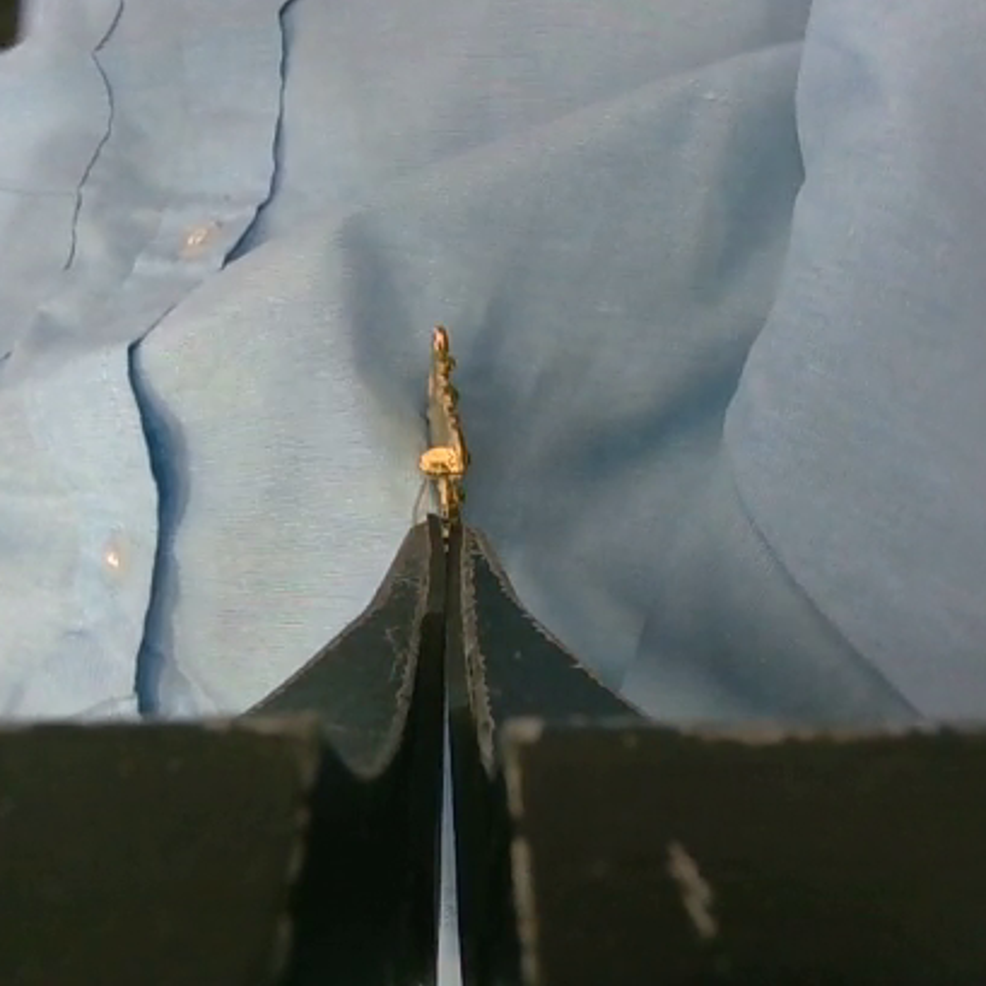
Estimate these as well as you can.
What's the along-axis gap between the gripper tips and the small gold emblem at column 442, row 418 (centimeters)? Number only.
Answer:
2.8
